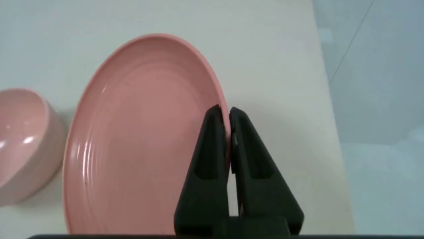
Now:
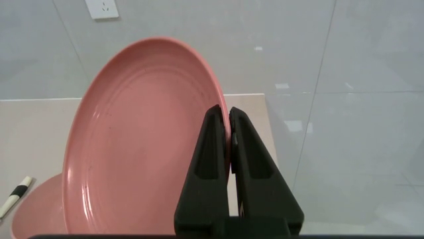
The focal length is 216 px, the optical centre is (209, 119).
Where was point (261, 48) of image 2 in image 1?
out of view
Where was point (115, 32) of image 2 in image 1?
out of view
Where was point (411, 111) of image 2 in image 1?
out of view
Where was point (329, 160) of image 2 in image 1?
[373, 74]
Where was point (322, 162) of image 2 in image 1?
[362, 77]
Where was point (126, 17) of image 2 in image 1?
out of view
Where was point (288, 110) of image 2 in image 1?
[334, 0]
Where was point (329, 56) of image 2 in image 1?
out of view
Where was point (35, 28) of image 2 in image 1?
out of view
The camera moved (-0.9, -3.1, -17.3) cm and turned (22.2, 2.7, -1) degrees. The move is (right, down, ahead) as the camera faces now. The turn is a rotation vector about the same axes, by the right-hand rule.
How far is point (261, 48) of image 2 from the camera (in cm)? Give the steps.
In image 1: out of view, so can't triangulate
Depth ≈ 61.7 cm
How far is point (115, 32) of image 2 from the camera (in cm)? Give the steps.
In image 1: out of view, so can't triangulate
Depth ≈ 62.8 cm
